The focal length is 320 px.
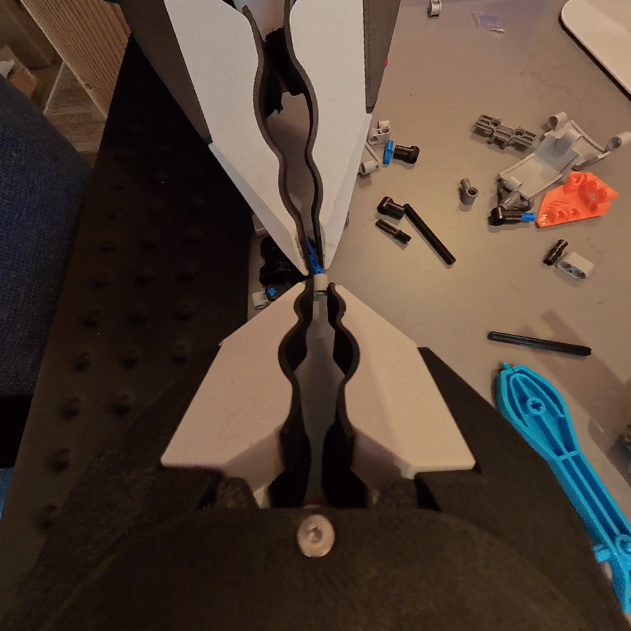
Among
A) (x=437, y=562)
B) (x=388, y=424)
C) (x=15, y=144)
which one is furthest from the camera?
(x=15, y=144)

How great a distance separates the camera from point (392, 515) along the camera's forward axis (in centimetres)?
5.2

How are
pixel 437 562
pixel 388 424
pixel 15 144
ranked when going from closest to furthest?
pixel 437 562 < pixel 388 424 < pixel 15 144

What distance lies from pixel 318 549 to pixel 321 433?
0.335ft

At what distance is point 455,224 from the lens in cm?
19.2

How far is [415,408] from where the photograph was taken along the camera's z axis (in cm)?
7.5

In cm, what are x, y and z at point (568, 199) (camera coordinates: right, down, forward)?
(15.2, -6.9, 19.0)

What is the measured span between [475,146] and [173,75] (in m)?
0.19

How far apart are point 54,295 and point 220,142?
0.411 feet

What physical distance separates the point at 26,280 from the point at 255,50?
0.476ft

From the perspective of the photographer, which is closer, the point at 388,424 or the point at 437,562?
the point at 437,562

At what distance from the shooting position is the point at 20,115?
0.16 meters

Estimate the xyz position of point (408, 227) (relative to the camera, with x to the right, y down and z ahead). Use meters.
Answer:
(0.057, -0.053, 0.193)

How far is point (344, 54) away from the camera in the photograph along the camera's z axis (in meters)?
0.11

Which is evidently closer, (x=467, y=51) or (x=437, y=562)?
(x=437, y=562)

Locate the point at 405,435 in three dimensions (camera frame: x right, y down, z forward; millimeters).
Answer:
(20, 26, 69)

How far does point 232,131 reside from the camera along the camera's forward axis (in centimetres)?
11.7

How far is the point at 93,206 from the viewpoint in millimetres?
189

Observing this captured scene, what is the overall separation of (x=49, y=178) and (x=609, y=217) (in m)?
0.31

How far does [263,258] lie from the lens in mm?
178

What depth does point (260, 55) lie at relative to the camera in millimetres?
108

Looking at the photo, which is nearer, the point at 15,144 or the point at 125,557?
the point at 125,557

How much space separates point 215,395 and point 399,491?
4.6 cm
